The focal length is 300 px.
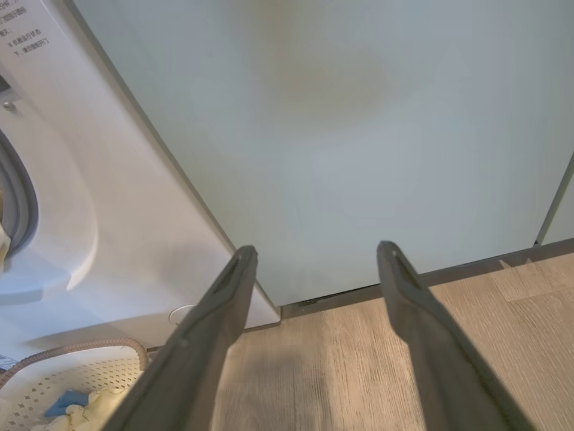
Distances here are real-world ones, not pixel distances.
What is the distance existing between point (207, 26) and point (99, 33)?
2.93 inches

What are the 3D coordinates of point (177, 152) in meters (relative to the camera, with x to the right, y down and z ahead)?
(-0.099, -0.057, 0.277)

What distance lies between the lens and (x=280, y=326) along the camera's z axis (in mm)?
540

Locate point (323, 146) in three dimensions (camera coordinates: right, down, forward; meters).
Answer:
(0.035, -0.066, 0.279)

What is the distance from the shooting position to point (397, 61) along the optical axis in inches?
8.95

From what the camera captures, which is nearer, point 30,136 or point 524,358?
point 30,136

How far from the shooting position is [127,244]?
35.9 cm

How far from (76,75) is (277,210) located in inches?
8.08

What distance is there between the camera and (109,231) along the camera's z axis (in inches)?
13.49

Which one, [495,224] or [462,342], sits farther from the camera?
[495,224]

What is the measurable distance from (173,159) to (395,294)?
0.261 metres

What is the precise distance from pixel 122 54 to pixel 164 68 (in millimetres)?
29

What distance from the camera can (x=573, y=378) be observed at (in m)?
0.343

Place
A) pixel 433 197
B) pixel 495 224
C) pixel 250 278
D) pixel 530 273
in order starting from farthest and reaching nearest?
pixel 530 273, pixel 495 224, pixel 433 197, pixel 250 278

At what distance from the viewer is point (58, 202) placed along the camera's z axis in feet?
1.098

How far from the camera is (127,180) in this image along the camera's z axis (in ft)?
0.974

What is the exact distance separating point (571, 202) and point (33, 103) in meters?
0.604

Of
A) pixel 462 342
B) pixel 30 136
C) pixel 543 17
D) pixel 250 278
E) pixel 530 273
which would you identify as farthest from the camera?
pixel 530 273

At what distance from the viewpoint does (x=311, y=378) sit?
1.515ft

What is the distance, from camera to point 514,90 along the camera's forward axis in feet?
0.806

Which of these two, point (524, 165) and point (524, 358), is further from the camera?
point (524, 358)

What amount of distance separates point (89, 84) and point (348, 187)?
0.241 metres

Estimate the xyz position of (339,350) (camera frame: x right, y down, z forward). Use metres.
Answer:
(0.087, 0.224, 0.480)
